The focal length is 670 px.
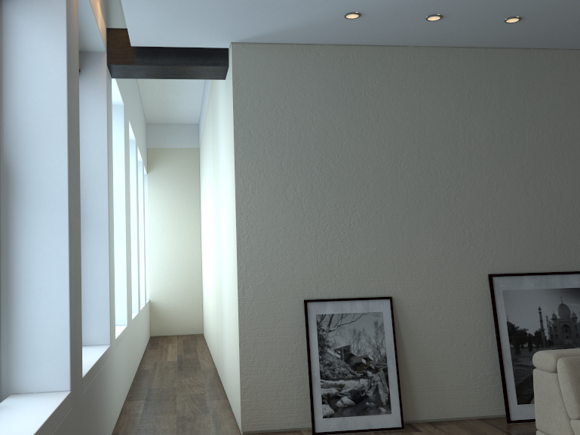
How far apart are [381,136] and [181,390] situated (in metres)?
3.38

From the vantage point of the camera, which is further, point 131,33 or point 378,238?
point 378,238

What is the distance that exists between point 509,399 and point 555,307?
85 cm

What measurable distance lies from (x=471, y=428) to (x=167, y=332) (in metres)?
8.10

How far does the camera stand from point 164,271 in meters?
12.3

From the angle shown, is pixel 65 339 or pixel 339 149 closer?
pixel 65 339

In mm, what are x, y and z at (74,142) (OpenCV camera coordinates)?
(-1137, -398, 3506)

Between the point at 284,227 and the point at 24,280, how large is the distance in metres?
2.32

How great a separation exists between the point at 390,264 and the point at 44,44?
3.07 meters

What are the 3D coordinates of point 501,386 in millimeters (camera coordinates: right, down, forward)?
(1691, 1349, 5365)

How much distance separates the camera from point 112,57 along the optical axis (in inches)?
210

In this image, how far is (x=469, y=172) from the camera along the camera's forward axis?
17.9 ft

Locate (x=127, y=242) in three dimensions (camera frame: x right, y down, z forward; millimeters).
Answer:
(-1746, 268, 7160)

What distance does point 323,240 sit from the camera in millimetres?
5210

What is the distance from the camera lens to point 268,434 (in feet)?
16.3

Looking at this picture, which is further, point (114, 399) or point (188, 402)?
point (188, 402)

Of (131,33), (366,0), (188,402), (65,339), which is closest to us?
(65,339)

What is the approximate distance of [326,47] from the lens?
5.33 m

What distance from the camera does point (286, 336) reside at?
5.11 m

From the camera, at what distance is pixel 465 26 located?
5.03 metres

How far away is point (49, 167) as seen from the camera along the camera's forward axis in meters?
3.29

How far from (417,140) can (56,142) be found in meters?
3.03

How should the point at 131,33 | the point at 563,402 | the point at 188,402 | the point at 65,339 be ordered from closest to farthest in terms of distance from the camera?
1. the point at 65,339
2. the point at 563,402
3. the point at 131,33
4. the point at 188,402
